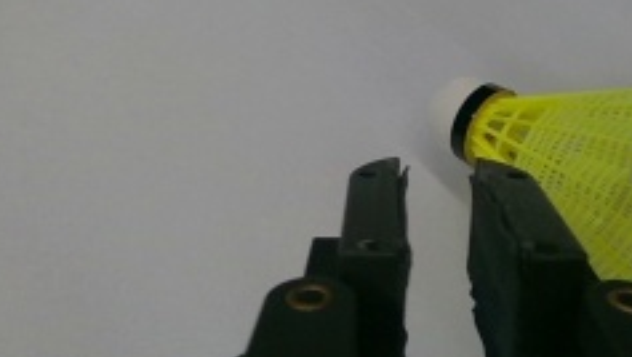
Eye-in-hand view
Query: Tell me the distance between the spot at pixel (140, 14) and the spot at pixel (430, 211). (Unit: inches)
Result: 6.4 inches
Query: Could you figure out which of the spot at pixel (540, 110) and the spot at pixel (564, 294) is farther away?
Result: the spot at pixel (540, 110)
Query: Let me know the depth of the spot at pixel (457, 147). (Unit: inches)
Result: 7.0 inches
